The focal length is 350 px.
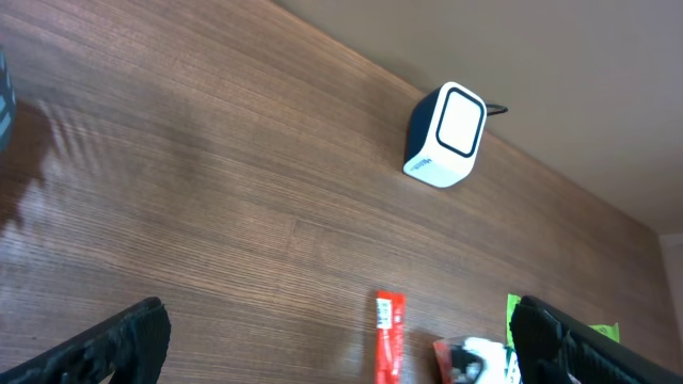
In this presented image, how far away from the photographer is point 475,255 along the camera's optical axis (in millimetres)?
523

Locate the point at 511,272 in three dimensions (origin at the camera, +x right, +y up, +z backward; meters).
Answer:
(0.272, -0.127, -0.552)

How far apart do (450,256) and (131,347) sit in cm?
46.8

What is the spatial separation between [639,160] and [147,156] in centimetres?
80.4

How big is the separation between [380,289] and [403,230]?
0.289 feet

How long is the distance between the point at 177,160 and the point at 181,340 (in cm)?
17.2

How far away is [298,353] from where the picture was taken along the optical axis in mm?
352

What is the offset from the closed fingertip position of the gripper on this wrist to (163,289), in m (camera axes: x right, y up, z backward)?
(-0.160, -0.053, -0.215)

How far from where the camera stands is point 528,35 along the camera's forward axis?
45.4cm

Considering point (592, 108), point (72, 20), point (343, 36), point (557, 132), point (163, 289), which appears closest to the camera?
point (163, 289)

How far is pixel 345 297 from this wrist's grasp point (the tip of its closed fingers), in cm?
31.3

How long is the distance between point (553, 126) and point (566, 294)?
299 millimetres

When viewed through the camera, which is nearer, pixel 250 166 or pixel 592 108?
pixel 250 166

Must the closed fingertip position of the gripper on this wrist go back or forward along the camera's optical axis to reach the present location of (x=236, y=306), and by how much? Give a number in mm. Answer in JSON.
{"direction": "forward", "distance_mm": 241}

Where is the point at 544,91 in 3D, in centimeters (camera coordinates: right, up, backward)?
(31.4, 15.8, -53.1)

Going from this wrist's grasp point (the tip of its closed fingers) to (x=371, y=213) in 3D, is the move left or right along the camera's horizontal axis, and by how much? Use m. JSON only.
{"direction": "right", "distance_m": 0.040}

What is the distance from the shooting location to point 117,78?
0.343 m

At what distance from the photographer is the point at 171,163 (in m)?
0.345

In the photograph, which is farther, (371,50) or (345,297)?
(371,50)

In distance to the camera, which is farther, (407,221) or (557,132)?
(557,132)

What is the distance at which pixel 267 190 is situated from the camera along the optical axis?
1.271 ft

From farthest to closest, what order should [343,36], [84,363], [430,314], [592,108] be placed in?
[592,108] → [343,36] → [430,314] → [84,363]

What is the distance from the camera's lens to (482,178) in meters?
0.585

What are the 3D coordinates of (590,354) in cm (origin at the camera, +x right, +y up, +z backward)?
(4.8, -3.1, -6.6)

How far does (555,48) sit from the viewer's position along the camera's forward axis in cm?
46.3

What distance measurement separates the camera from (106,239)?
30.0 centimetres

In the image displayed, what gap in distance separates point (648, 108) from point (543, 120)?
0.459 feet
